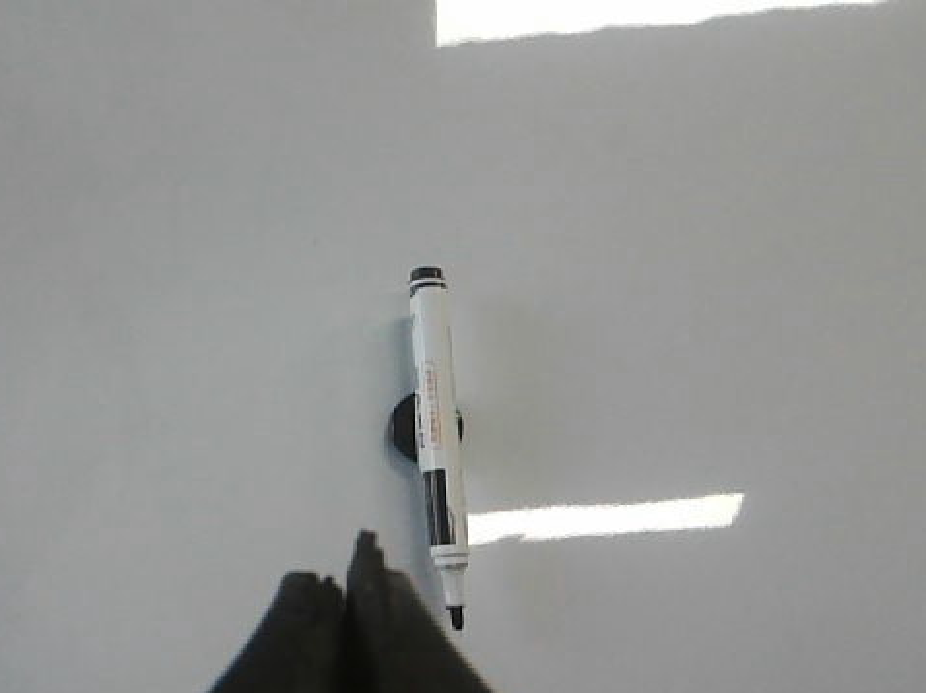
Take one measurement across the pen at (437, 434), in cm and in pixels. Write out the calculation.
Actual size ≈ 13.8 cm
Edges: (424, 266), (453, 626)
Apparent size = √((453 − 424)² + (626 − 266)²) = 361 px
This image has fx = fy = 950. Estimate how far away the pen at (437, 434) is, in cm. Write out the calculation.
Distance = focal length × actual size / apparent size = 950 × 13.8 / 361 = 36.3 cm
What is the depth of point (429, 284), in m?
0.37
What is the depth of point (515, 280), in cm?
39.5
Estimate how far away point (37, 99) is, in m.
0.42
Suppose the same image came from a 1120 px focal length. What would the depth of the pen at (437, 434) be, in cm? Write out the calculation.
Distance = focal length × actual size / apparent size = 1120 × 13.8 / 361 = 42.8 cm
